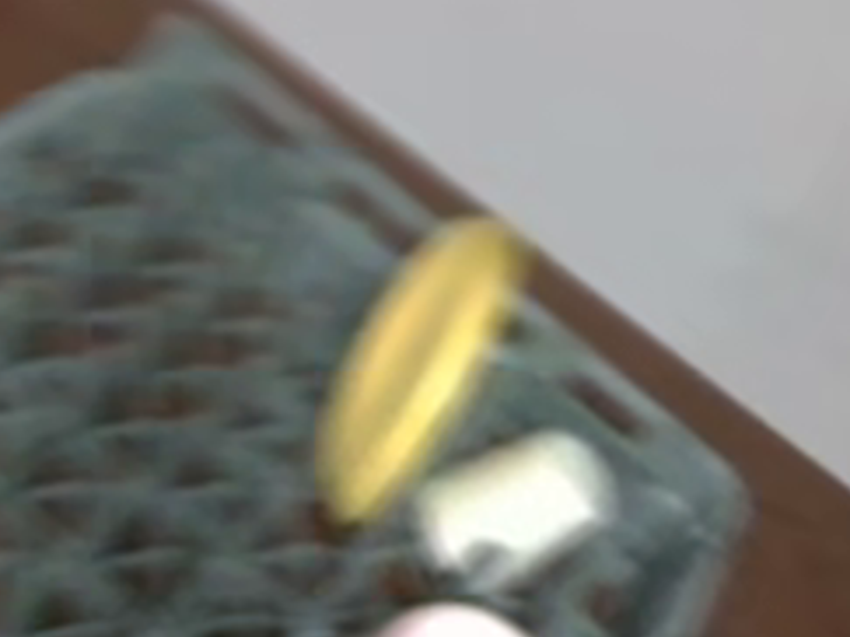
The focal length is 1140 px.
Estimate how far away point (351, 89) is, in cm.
89.3
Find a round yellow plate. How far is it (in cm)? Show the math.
Position in the image: (404, 362)
Edges: (328, 505), (502, 226)
Size in pixels = √((502 − 328)² + (505 − 226)²) = 329 px
Actual size ≈ 17.2 cm
Depth = focal length × actual size ÷ size in pixels = 1140 × 17.2 ÷ 329 = 59.6 cm
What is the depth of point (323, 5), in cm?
85.9
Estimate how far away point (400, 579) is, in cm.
66.1
